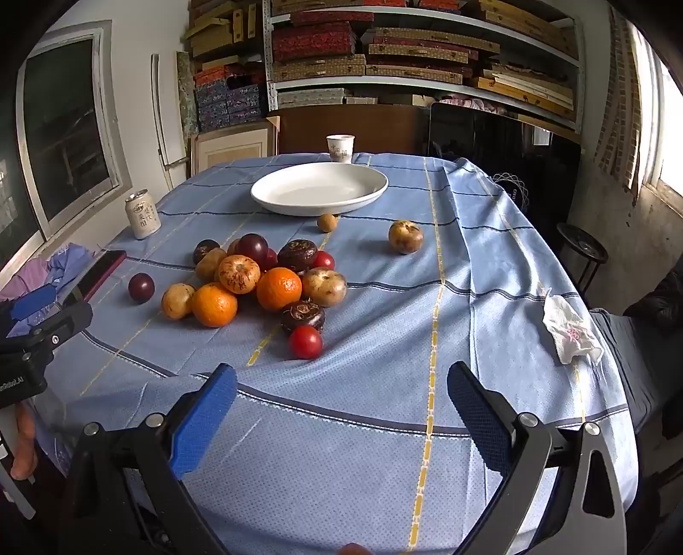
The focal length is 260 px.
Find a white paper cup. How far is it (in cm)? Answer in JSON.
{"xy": [340, 145], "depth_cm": 59.8}
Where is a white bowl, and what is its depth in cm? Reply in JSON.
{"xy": [319, 188], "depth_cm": 51.0}
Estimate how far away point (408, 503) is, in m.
0.122
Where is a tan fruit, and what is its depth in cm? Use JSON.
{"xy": [176, 301], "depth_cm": 22.7}
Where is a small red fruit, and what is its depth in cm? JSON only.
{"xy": [304, 340], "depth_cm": 20.5}
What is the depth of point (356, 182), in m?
0.521
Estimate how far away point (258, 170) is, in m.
0.667
